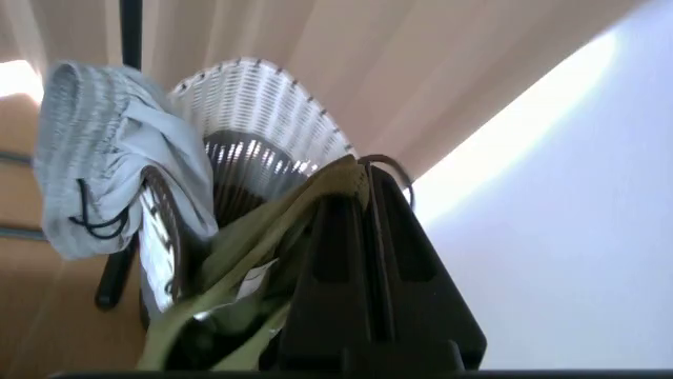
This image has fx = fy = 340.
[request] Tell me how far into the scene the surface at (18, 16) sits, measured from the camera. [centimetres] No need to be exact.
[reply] 70 cm
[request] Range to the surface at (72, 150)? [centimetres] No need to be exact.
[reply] 31 cm
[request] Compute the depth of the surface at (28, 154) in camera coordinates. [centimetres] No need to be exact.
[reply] 71 cm
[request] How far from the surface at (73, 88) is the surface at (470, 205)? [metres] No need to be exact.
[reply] 0.78 m
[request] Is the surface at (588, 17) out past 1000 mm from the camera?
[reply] no
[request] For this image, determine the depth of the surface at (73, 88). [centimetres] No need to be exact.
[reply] 30 cm
